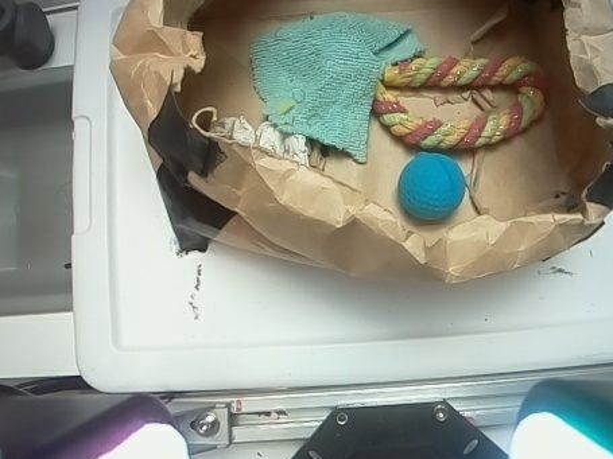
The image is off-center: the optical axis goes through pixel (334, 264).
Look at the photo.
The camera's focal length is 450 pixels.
Give three numbers, x, y, z, in centimetres: the position of the white lid relative to the camera, with axes x right, y forward, z up.
(2.3, 28.2, -3.4)
Determine the 3D coordinates of the nest in the camera frame, defined as x right, y forward, z up, and express them in centimetres.
(-0.2, 18.6, 2.2)
In centimetres, what is the displacement from the camera's optical center to the round blue ball? Use the axes x right, y forward, z up.
(6.0, 26.4, 4.7)
